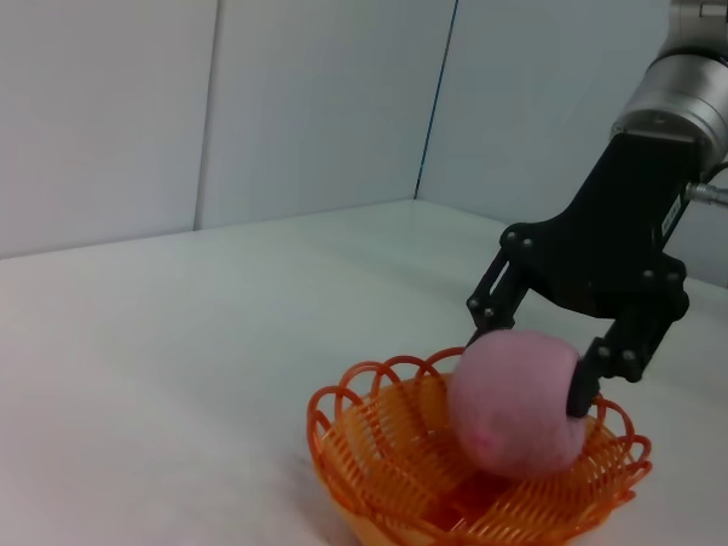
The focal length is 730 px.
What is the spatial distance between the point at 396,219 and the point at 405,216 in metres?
0.030

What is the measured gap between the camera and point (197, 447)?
0.338 metres

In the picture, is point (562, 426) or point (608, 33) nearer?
point (562, 426)

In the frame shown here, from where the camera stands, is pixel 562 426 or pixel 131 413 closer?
pixel 562 426

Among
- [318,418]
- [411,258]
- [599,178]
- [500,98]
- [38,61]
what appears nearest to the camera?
[318,418]

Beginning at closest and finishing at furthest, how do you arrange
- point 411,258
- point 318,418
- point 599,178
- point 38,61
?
point 318,418
point 599,178
point 38,61
point 411,258

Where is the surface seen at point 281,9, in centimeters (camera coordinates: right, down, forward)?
(-6.9, -21.8, 61.7)

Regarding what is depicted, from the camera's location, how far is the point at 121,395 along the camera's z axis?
371mm

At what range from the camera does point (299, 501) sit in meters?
0.312

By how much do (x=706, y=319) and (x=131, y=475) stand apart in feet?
1.782

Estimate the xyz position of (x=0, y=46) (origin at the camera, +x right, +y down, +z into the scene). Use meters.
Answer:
(-0.217, -0.135, 0.445)

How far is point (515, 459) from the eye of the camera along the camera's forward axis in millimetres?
290

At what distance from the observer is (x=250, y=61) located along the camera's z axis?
610 mm

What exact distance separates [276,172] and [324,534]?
0.444 metres

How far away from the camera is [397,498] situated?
300 millimetres

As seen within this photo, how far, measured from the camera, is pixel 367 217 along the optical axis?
79.8 cm

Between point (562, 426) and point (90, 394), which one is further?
point (90, 394)

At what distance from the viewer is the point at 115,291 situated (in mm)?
491

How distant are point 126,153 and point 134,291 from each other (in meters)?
0.113

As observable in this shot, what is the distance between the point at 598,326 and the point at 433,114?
1.260 feet

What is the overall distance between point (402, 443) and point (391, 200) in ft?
1.889

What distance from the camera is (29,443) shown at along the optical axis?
1.052 feet

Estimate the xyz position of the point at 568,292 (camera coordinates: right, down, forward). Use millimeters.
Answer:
(87, 8, 316)
